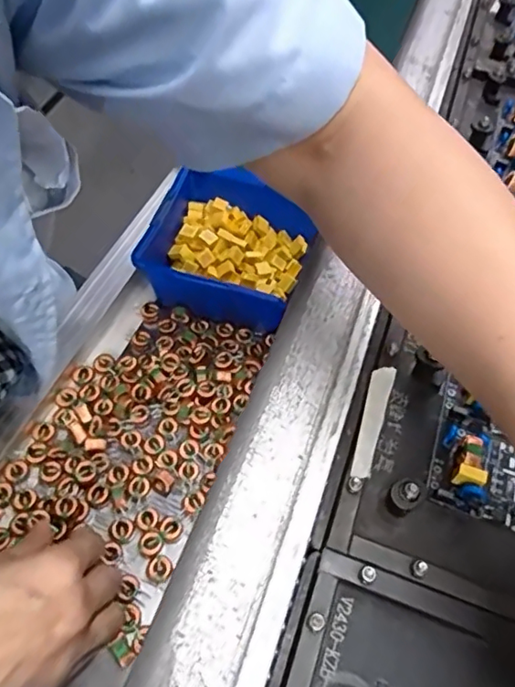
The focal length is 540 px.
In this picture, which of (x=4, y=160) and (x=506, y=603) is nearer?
(x=4, y=160)

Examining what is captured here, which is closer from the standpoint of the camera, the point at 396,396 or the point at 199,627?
the point at 199,627

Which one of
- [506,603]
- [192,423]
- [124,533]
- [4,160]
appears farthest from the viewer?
[192,423]

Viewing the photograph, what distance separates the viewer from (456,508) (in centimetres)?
25.7

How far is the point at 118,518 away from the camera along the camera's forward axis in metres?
0.340

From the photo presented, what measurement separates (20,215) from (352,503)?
18.9cm

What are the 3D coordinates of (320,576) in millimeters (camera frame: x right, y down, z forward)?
(27, 98, 229)

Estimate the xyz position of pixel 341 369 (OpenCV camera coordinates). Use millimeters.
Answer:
(44, 14, 287)

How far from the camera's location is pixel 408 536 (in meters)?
0.247

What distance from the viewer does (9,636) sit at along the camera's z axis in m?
0.235

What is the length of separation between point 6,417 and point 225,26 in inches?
11.36

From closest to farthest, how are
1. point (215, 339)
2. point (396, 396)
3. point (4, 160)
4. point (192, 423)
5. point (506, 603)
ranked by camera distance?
point (4, 160) → point (506, 603) → point (396, 396) → point (192, 423) → point (215, 339)

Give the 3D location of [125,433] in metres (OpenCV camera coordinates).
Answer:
(-0.090, 0.061, 0.370)

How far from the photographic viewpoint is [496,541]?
248 mm

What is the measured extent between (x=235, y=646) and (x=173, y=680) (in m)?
0.025

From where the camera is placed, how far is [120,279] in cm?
46.2

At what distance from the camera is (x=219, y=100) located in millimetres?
209

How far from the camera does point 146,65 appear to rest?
0.202 metres

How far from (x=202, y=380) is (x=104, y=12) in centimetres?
25.0

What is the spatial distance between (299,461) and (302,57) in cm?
17.0

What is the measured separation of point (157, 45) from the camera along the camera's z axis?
0.633 feet

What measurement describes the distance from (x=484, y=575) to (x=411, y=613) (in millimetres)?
35

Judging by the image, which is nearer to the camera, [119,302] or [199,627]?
[199,627]
